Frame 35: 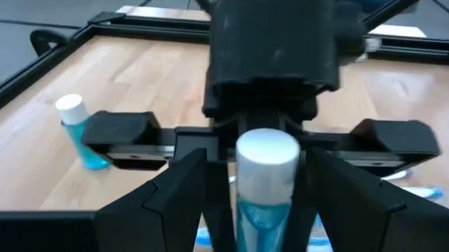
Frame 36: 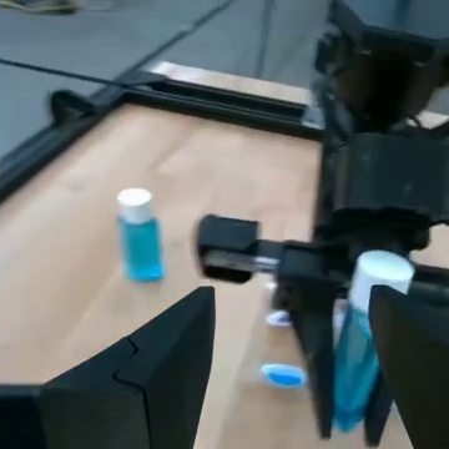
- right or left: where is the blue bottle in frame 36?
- left
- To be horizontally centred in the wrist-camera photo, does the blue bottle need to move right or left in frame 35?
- right
